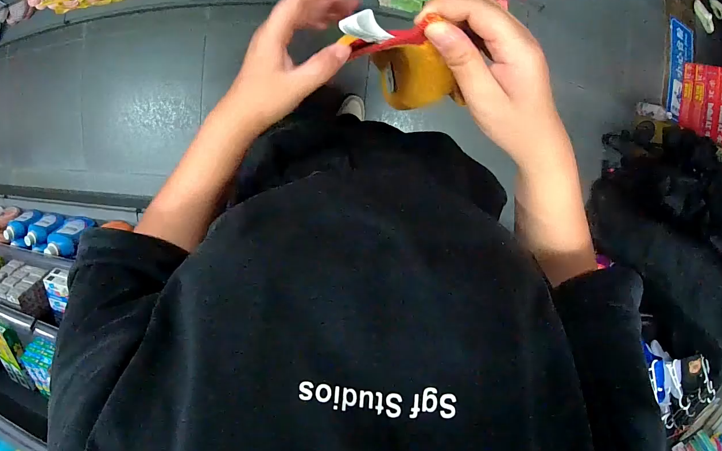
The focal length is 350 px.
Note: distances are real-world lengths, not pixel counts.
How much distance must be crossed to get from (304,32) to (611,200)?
182.0 cm

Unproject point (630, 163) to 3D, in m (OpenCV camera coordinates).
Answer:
(1.404, -0.317, 1.409)

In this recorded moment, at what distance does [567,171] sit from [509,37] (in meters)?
0.12

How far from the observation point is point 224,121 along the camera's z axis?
0.879ft

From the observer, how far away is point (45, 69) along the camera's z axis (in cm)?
106.2

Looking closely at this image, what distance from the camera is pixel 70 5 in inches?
29.83

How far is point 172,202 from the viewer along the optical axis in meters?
0.27

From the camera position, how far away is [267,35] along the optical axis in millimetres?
234

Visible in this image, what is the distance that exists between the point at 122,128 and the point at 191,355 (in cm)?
142.2

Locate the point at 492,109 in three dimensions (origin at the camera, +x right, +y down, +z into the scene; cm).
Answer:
(7.9, -6.9, 19.3)

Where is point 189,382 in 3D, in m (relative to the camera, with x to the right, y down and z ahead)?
(-0.084, 0.079, 0.148)

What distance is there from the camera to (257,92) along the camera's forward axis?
0.842ft

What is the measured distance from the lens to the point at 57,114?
1132 mm

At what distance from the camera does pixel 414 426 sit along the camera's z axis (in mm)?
152

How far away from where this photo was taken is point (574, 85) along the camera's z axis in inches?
51.69
